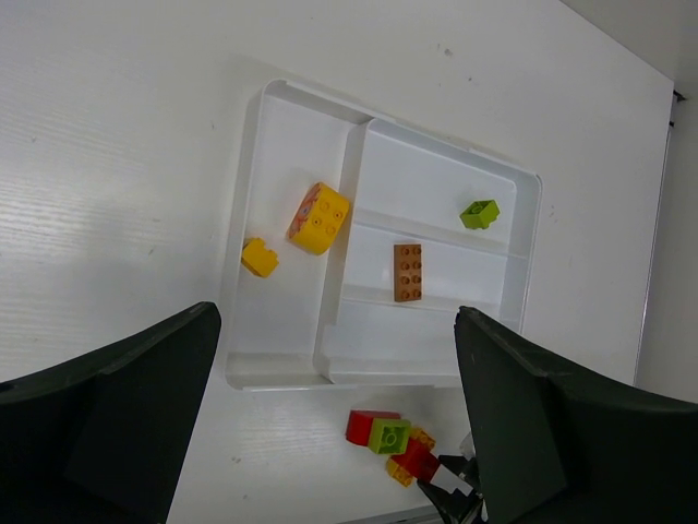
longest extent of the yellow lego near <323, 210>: 6.1 centimetres
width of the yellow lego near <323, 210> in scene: 4.3 centimetres
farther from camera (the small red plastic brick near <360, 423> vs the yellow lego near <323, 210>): the small red plastic brick
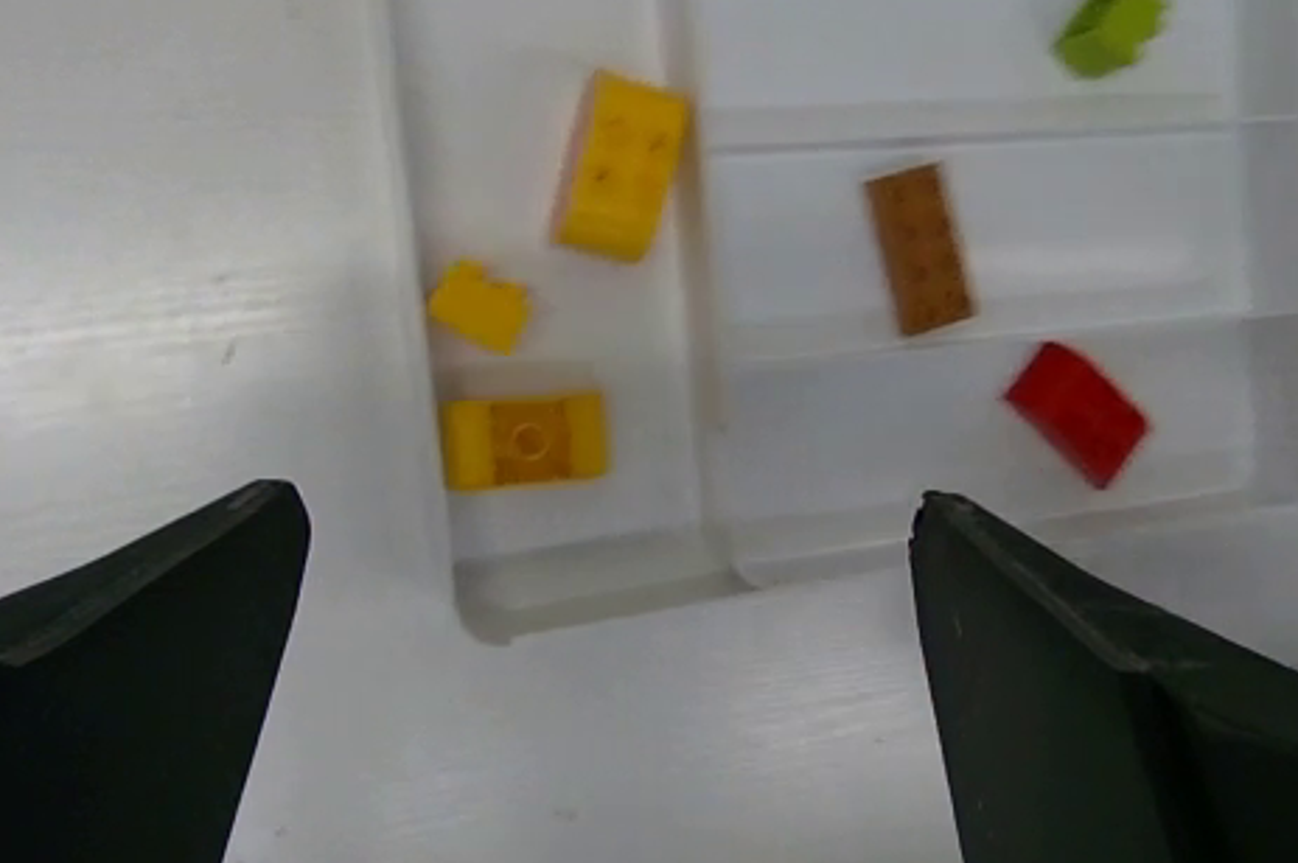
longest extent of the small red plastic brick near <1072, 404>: 5.6 centimetres
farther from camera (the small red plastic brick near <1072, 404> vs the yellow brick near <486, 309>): the small red plastic brick
